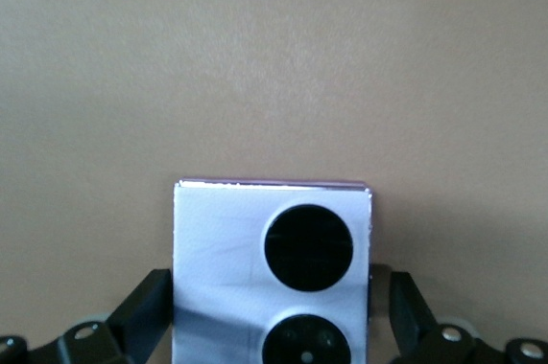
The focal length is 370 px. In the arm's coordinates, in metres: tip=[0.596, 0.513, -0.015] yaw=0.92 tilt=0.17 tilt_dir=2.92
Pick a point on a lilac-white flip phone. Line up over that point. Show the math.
Lilac-white flip phone: at (271, 277)
Spot straight below the gripper: (285, 281)
Gap right in the picture ≈ -0.001 m
Gap up in the picture ≈ 0.012 m
Picture right, in the arm's axes = (cos(yaw), sin(yaw)) = (cos(0.92), sin(0.92)) = (0.606, 0.796)
Picture up, in the arm's axes = (-sin(yaw), cos(yaw)) = (-0.796, 0.606)
Move = gap right × picture right + gap up × picture up = -0.001 × (0.606, 0.796) + 0.012 × (-0.796, 0.606) = (-0.010, 0.006) m
New position = tip + move = (0.596, 0.513) + (-0.010, 0.006) = (0.586, 0.519) m
Distance to move = √((-0.010)² + 0.006²) = 0.012 m
Lined up to begin with (within 0.02 m)? 0.012 < 0.02, so yes
